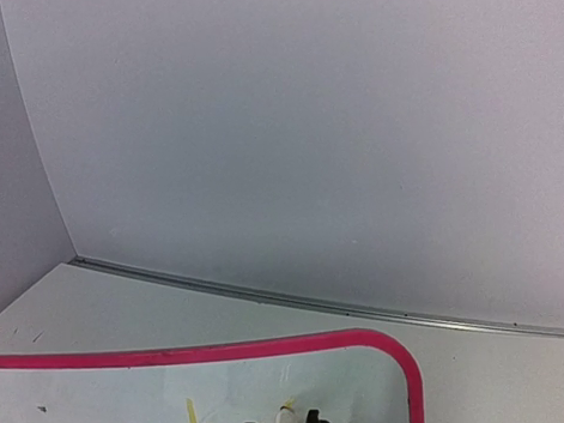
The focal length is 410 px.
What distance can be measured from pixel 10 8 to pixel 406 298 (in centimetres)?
83.5

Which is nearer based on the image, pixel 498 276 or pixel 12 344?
pixel 498 276

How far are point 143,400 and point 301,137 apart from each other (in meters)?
0.381

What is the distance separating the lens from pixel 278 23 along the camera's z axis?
1.415ft

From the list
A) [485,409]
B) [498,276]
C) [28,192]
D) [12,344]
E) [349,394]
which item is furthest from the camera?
[28,192]

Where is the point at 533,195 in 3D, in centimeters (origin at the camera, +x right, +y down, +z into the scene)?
(27.4, -2.0, 39.5)

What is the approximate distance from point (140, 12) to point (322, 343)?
514mm

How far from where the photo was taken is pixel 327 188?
50.4cm

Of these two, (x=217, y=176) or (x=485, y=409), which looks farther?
(x=217, y=176)

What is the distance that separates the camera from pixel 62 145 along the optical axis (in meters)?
0.690

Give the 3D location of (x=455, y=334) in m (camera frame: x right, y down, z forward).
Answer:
(0.213, 0.149, 0.460)

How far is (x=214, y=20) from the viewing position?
0.460m

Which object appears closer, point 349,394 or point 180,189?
point 349,394

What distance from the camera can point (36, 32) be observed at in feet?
1.947

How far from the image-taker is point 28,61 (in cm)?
63.4

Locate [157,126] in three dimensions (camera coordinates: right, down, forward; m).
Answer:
(-0.180, -0.124, 0.573)

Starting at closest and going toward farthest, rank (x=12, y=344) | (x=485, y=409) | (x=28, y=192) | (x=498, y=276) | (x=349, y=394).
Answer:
(x=349, y=394) < (x=485, y=409) < (x=498, y=276) < (x=12, y=344) < (x=28, y=192)

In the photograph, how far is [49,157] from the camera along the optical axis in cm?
72.6

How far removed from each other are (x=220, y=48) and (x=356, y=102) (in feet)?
0.583

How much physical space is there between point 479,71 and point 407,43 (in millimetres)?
78

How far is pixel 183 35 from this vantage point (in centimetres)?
48.6

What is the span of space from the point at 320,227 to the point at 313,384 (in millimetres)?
395

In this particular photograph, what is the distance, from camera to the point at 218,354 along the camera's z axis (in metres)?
0.152
